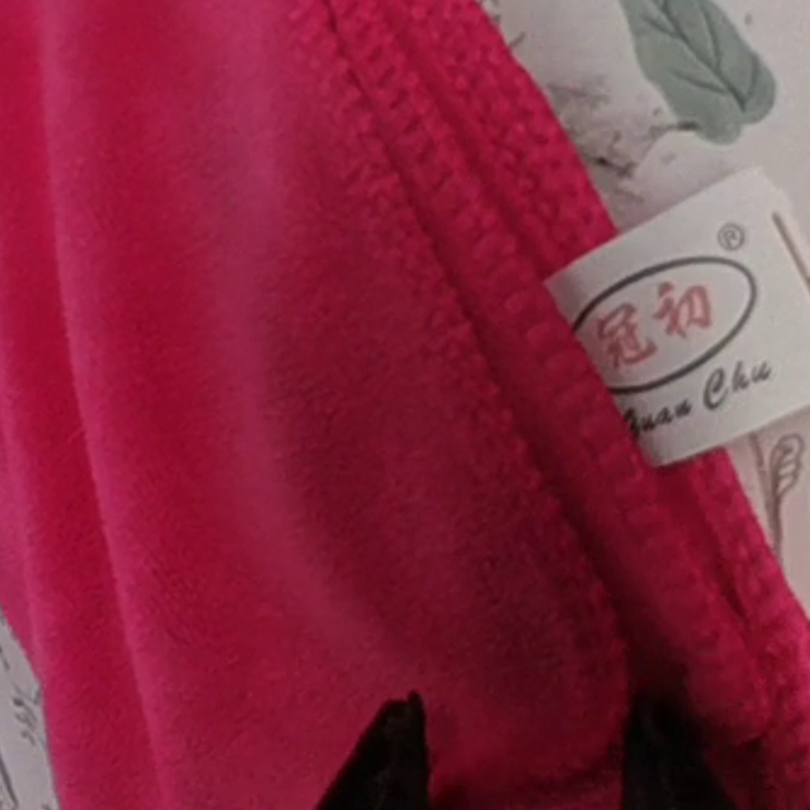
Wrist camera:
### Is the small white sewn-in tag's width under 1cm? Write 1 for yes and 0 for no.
0

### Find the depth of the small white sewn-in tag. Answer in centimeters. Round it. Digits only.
8

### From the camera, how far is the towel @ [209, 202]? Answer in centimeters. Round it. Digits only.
11

